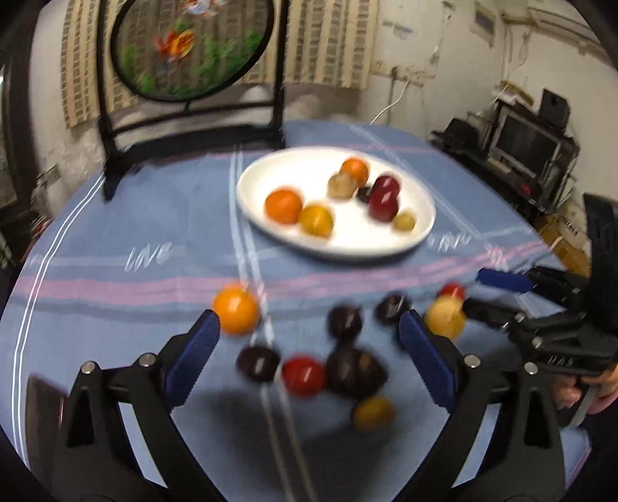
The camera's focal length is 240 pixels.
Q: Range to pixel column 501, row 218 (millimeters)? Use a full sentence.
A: The photo places pixel column 501, row 218 at a depth of 331 millimetres.
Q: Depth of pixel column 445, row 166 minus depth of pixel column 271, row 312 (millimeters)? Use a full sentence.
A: The depth offset of pixel column 445, row 166 relative to pixel column 271, row 312 is 268 millimetres.
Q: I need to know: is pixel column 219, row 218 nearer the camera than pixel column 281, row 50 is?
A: yes
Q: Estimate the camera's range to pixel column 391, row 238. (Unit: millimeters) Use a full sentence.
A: The distance from the camera to pixel column 391, row 238 is 263 millimetres.
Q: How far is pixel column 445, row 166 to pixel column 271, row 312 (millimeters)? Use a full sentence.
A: The distance separating pixel column 445, row 166 and pixel column 271, row 312 is roughly 494 millimetres.
